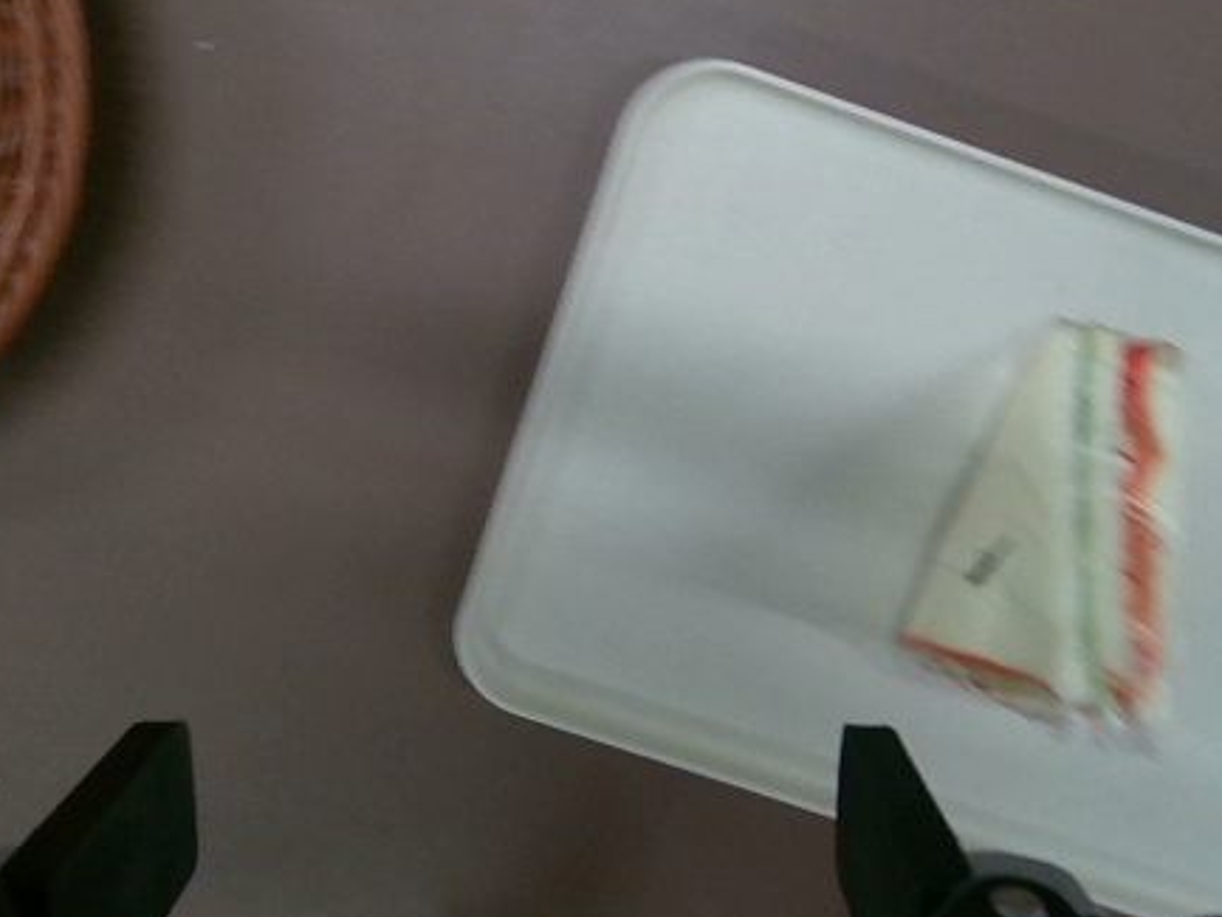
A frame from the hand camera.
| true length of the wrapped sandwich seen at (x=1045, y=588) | 16 cm. |
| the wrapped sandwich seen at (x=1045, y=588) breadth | 9 cm. |
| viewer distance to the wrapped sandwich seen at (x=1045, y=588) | 43 cm. |
